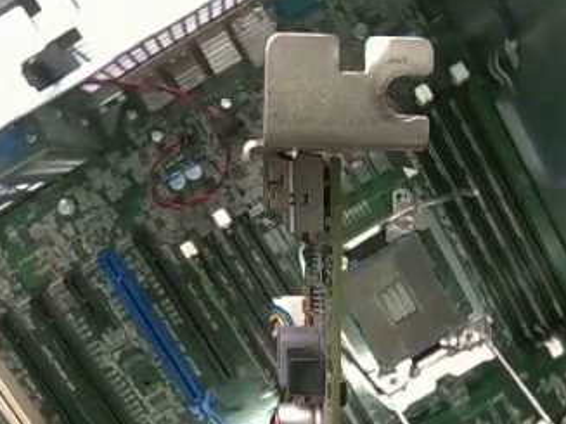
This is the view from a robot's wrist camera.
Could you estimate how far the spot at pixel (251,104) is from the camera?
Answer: 34.4 cm.
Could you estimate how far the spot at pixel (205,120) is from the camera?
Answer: 34.3 cm.
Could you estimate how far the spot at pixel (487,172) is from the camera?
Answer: 35.5 cm.
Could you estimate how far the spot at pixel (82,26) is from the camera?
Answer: 19.2 cm.
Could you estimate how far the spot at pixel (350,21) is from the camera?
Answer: 34.7 cm.
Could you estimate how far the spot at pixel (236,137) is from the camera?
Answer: 34.5 cm.
